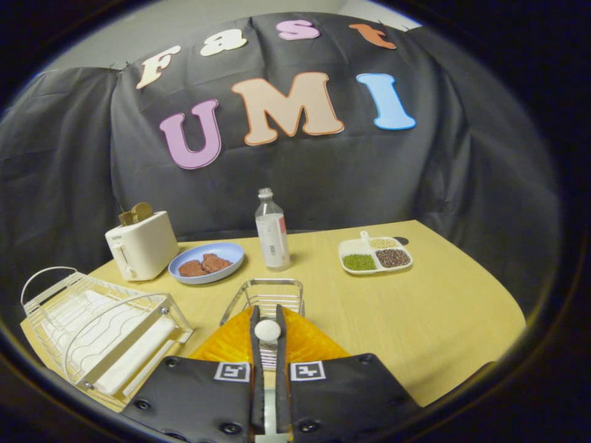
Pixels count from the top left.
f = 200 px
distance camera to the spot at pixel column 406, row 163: 0.609m
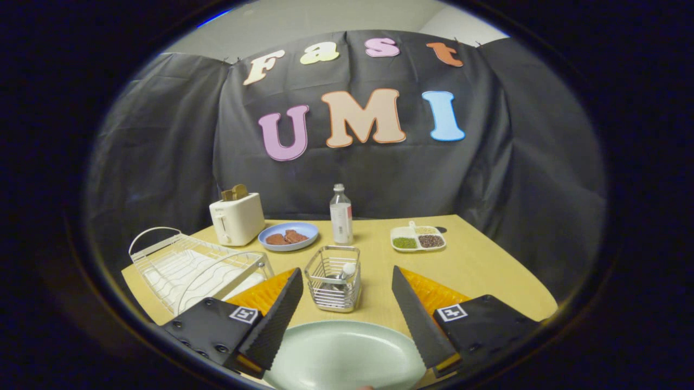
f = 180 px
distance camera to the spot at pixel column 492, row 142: 0.595m
